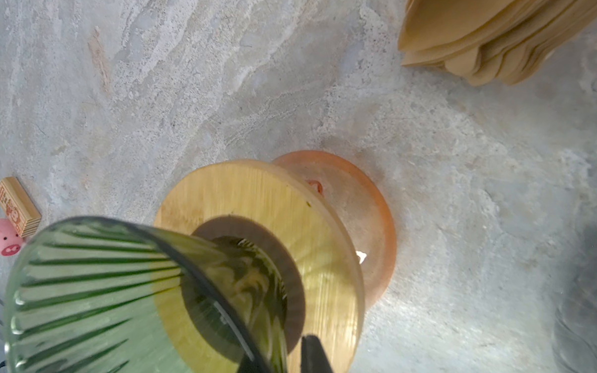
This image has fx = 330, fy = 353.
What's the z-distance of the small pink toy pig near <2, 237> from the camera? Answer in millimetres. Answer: 360 mm.
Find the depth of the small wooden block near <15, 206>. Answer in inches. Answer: 14.0 in.
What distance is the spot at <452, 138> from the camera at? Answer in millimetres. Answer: 189 mm.
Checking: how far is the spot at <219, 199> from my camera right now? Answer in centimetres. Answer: 13.5 cm.
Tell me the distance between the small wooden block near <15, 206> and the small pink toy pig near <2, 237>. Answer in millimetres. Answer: 37 mm.
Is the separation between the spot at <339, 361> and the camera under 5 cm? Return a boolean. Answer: False
